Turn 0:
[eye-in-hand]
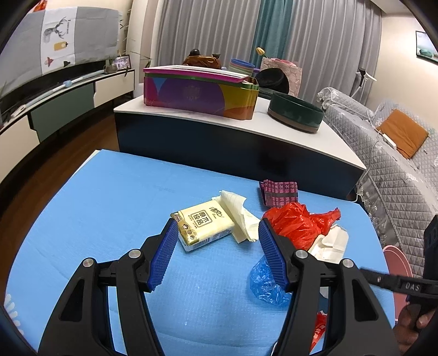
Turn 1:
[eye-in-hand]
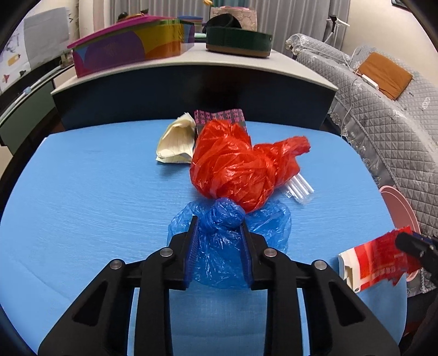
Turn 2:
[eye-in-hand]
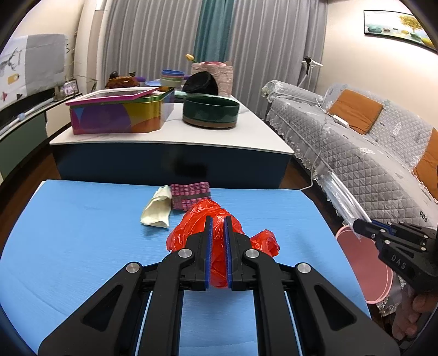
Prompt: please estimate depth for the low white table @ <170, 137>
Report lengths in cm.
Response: It's 31 centimeters away.

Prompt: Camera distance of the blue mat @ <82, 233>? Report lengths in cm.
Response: Somewhere near 21 centimeters.

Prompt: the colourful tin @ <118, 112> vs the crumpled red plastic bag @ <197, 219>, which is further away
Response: The colourful tin is the farther one.

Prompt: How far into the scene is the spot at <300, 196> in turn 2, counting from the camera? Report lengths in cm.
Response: About 38 centimeters from the camera.

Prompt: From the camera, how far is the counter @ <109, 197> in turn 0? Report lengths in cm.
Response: I'd estimate 24 centimeters.

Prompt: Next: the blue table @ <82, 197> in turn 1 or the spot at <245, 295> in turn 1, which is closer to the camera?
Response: The spot at <245, 295> in turn 1, by the look of it.

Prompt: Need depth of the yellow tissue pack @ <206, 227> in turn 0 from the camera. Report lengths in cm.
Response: 21 centimeters from the camera.

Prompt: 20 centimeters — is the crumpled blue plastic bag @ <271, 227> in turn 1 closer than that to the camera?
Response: yes

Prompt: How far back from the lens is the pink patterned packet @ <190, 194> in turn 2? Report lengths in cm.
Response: 31 centimeters, roughly.

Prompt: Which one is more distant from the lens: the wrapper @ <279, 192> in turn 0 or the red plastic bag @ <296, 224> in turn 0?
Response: I'd go with the wrapper.

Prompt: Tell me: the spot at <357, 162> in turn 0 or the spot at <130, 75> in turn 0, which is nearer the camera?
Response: The nearer one is the spot at <357, 162> in turn 0.

